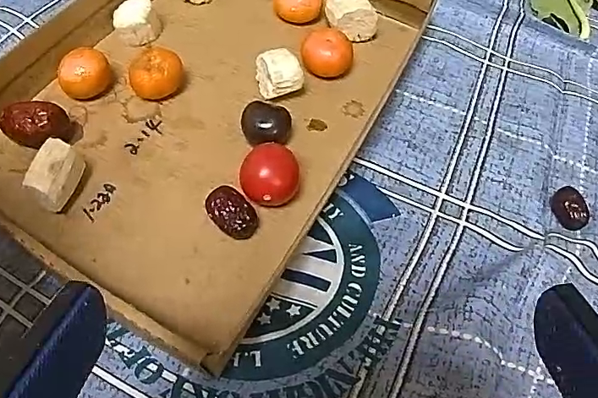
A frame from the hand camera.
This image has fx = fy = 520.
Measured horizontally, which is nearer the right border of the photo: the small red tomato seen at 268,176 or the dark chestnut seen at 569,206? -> the dark chestnut
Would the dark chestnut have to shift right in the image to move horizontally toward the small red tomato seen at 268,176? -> no
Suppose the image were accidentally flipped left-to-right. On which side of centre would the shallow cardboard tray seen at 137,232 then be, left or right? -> right
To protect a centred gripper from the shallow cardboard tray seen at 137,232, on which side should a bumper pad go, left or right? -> left
